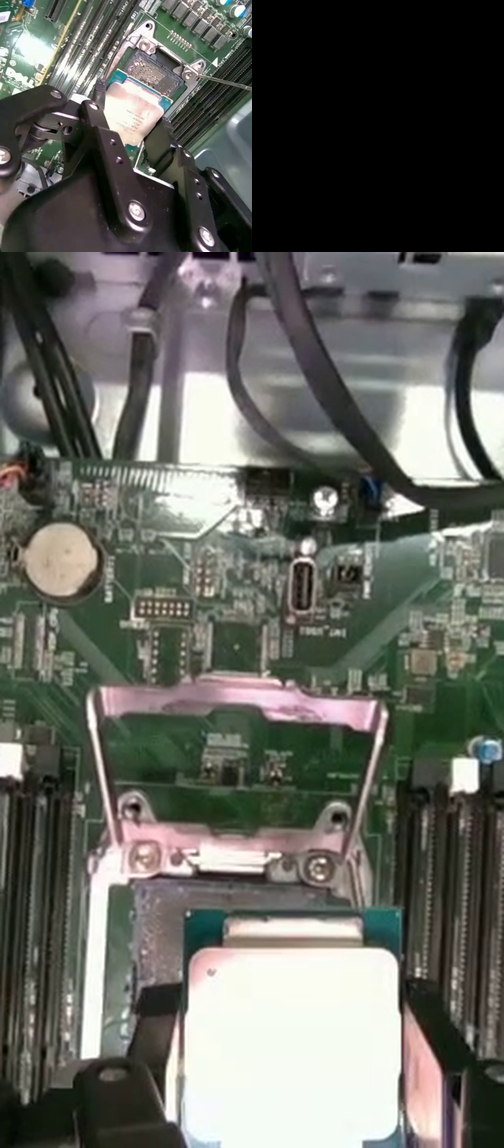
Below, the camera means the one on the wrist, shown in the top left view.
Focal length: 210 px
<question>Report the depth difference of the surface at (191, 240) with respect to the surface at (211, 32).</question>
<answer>Approx. -9.9 cm</answer>
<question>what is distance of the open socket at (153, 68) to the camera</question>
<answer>Approx. 18.1 cm</answer>
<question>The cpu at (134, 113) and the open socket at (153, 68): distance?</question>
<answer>Approx. 5.8 cm</answer>
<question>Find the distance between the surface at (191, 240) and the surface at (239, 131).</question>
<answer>Approx. 16.5 cm</answer>
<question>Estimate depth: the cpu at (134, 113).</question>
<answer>Approx. 14.5 cm</answer>
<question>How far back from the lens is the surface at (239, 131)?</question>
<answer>Approx. 20.2 cm</answer>
